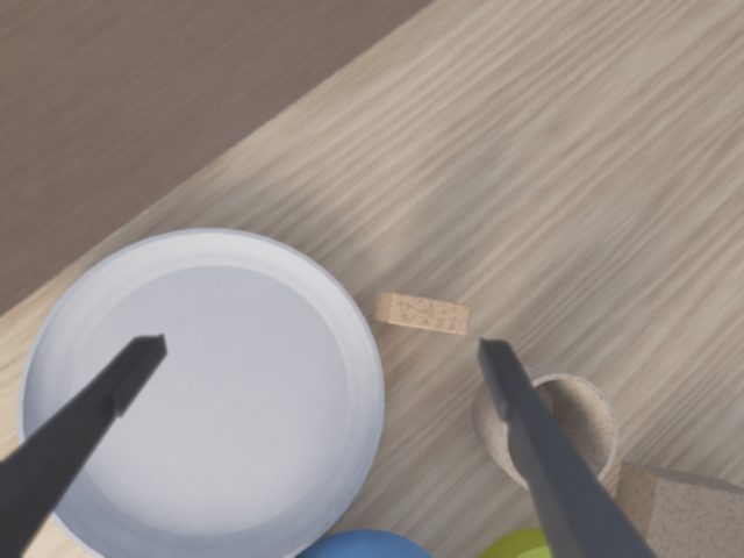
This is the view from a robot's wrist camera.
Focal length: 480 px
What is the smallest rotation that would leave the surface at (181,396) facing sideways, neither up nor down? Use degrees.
approximately 90°

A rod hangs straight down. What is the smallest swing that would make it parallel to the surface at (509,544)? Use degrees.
approximately 0°

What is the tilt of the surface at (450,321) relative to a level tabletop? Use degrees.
approximately 0°

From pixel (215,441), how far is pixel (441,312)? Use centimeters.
approximately 16 centimetres

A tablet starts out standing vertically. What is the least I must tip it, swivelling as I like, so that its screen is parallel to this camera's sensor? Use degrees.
approximately 81°

